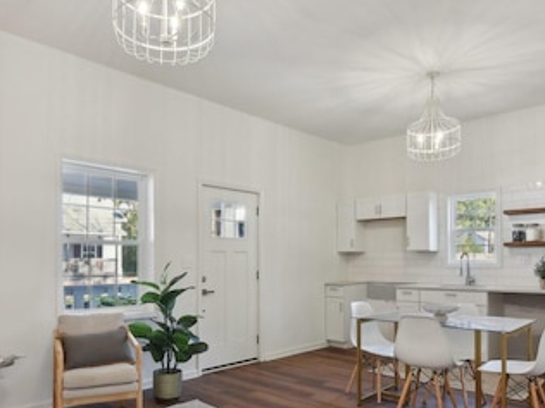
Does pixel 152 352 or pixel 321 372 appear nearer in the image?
pixel 152 352

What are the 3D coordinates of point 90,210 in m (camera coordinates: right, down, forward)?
(-1.73, 0.08, 4.30)

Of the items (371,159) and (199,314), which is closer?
(199,314)

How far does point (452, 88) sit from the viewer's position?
199 inches

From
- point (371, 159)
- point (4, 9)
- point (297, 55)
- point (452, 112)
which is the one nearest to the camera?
point (4, 9)

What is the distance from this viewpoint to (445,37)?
3.97m

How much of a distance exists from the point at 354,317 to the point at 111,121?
291 centimetres

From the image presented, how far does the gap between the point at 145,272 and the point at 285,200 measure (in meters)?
2.33

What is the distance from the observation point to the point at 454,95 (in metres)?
5.27

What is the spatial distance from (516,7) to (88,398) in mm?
4104

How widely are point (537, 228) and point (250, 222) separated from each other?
10.8ft

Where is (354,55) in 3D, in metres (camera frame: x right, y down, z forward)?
(0.70, -1.27, 4.29)

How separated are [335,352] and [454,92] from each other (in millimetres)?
3509

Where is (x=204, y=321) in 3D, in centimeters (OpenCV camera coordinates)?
(-77, 133, 500)

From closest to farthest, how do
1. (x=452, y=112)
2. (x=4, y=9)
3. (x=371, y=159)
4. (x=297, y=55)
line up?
(x=4, y=9) < (x=297, y=55) < (x=452, y=112) < (x=371, y=159)

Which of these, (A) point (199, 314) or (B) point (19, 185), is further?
(A) point (199, 314)

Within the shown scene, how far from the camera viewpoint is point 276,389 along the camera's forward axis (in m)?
4.33

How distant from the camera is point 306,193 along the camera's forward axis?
6.61 metres

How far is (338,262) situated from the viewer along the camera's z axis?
7.06 m

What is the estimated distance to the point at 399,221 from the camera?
6.68 m

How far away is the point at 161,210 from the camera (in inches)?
185

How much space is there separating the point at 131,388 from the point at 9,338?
1.15 meters

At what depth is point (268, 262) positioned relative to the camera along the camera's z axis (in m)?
5.84
